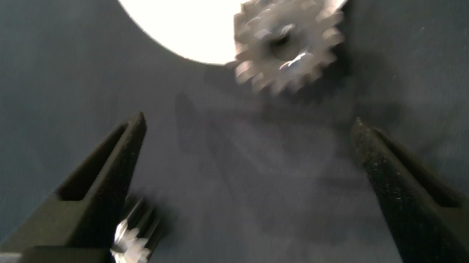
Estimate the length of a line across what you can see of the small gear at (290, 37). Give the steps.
Real size: about 4.2 cm
Opposite edges: (234, 39), (341, 36)
Size in the image = sqrt((341 - 234)^2 + (39 - 36)^2) = 107 px
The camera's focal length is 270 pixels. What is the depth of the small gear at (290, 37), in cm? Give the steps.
Distance = focal length * real size / size in the image = 270 * 4.2 / 107 = 10.6 cm
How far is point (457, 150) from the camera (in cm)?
16.1
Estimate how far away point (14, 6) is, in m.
0.170
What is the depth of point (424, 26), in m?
0.140
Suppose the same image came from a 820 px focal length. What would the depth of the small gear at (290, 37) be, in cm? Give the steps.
Distance = focal length * real size / size in the image = 820 * 4.2 / 107 = 32.2 cm
